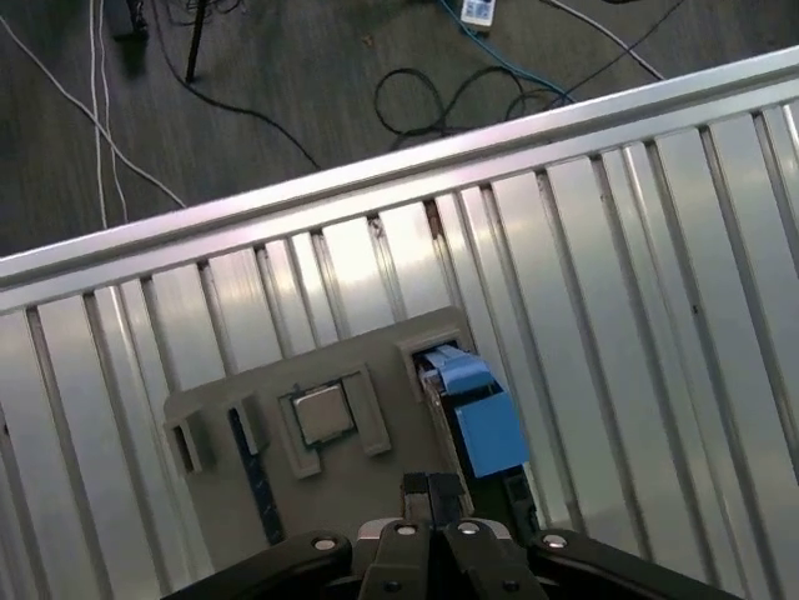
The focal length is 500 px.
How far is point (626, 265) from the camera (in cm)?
34.4
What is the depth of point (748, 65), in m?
0.343
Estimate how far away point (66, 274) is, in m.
0.338
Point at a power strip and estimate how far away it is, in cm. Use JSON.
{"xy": [478, 19], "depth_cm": 118.7}
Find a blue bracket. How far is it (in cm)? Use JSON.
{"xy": [492, 434], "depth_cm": 17.7}
